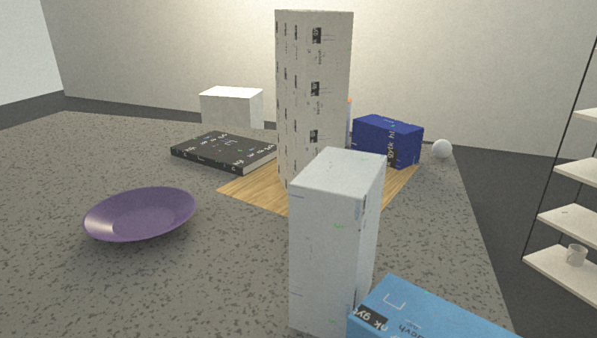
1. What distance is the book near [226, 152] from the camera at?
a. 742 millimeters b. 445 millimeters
a. 742 millimeters
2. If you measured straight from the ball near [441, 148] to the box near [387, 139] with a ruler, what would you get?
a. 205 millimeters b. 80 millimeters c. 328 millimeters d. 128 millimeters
d. 128 millimeters
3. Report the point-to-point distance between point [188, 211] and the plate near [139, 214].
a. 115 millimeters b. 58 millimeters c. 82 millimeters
c. 82 millimeters
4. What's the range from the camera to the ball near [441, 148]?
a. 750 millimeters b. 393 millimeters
a. 750 millimeters
